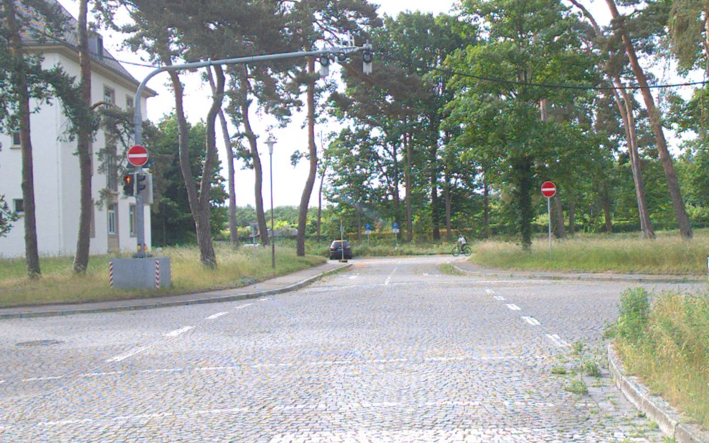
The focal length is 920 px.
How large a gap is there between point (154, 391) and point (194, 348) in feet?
12.8

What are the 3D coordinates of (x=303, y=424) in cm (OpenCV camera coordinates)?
(-43, 161, 771)

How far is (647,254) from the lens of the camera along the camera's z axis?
3115cm

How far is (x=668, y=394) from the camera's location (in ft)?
25.4

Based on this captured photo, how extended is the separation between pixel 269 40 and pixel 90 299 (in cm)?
1129

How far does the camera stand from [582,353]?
37.8ft

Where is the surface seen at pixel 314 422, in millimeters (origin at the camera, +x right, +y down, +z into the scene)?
(-334, 1597, 7735)

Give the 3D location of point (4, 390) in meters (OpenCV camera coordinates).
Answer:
(-4.06, 1.88, 11.13)

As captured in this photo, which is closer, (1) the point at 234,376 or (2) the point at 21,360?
(1) the point at 234,376

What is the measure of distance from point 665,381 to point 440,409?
2.02 meters

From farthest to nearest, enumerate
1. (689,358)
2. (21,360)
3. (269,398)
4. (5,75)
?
1. (5,75)
2. (21,360)
3. (269,398)
4. (689,358)

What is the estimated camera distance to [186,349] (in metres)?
13.9

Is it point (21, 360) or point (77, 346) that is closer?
point (21, 360)

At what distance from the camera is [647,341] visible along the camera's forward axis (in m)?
9.41

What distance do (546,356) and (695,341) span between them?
3.04 meters

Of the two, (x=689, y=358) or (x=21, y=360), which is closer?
(x=689, y=358)

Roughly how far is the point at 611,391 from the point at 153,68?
62.1ft

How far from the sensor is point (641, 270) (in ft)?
101

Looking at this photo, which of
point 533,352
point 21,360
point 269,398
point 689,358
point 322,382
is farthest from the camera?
point 21,360

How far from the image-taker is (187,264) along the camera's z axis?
125ft

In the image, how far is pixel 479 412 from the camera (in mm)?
7966

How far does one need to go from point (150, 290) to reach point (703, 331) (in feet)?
69.6

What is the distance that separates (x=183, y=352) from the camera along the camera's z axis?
13.4 metres
